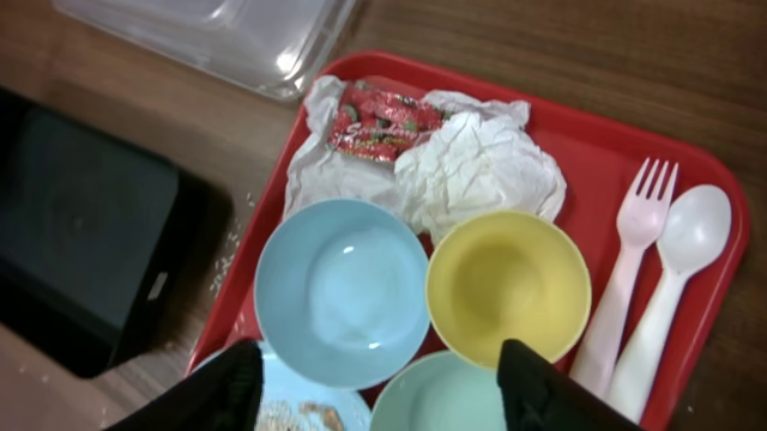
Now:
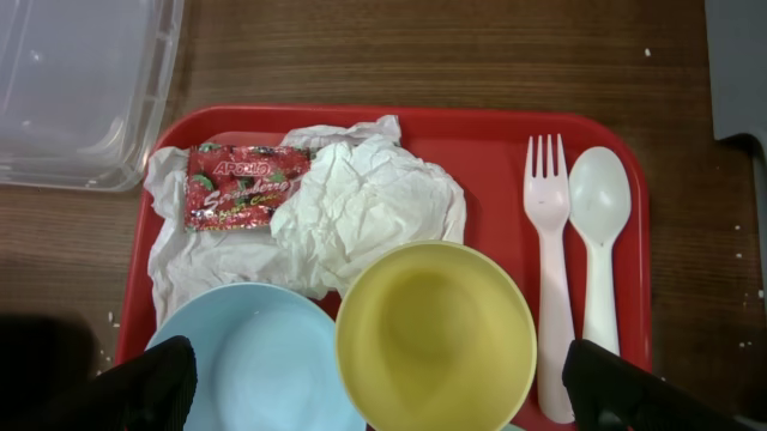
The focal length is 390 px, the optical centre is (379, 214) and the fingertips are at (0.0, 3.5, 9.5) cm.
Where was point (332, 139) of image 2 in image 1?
[466, 108]
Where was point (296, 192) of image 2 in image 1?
[424, 143]
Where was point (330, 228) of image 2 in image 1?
[442, 180]
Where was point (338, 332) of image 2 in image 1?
[431, 264]
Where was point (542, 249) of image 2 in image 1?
[619, 258]
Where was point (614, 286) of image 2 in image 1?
[675, 313]
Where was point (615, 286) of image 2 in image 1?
[676, 313]
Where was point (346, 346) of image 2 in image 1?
[431, 278]
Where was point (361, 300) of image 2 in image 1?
[451, 246]
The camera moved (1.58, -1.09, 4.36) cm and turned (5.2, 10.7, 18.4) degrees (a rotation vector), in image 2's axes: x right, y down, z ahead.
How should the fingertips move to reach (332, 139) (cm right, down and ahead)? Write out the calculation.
Same point in image 1: (466, 108)
Lens distortion: small
With the camera's turn undone = (466, 108) rotated by (-5.2, -10.7, -18.4) degrees = (361, 136)
Shift in x = 361 − 332 = 29 px
Pixels from centre = 361 − 379 = -18 px
Depth = (focal length × move right − pixels from centre × move ahead) ÷ shift = (390 × 1.58 − (-18) × 4.36) ÷ 29 = (616.2 − (-78.48)) ÷ 29 = 694.68 ÷ 29 = 24.0 cm
Right of the camera = (x − centre x) × depth ÷ focal length = (332 − 379) × 24.0 ÷ 390 = -2.9 cm
Down from the camera = (y − centre y) × depth ÷ focal length = (139 − 214) × 24.0 ÷ 390 = -4.6 cm
From the fingertips = (right, down, depth) − fingertips = (-2.9, -4.6, 24.0) − (0.0, 3.5, 9.5) = (-2.9, -8.1, 14.5) cm
Between the fingers? no
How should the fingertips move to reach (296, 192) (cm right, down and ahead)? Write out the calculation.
Same point in image 1: (424, 143)
Lens distortion: small
With the camera's turn undone = (424, 143) rotated by (-5.2, -10.7, -18.4) degrees = (333, 180)
Shift in x = 333 − 296 = 37 px
Pixels from centre = 333 − 379 = -46 px
Depth = (focal length × move right − pixels from centre × move ahead) ÷ shift = (390 × 1.58 − (-46) × 4.36) ÷ 37 = (616.2 − (-200.56)) ÷ 37 = 816.76 ÷ 37 = 22.1 cm
Right of the camera = (x − centre x) × depth ÷ focal length = (296 − 379) × 22.1 ÷ 390 = -4.7 cm
Down from the camera = (y − centre y) × depth ÷ focal length = (192 − 214) × 22.1 ÷ 390 = -1.2 cm
From the fingertips = (right, down, depth) − fingertips = (-4.7, -1.2, 22.1) − (0.0, 3.5, 9.5) = (-4.7, -4.7, 12.6) cm
Between the fingers? no
